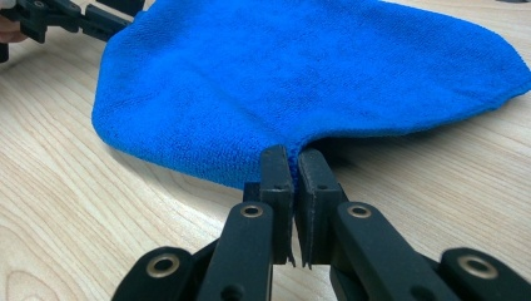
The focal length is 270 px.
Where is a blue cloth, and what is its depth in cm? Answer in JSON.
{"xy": [234, 78], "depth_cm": 20.4}
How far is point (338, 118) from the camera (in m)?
0.16
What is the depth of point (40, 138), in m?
0.21
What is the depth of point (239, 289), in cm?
4.7
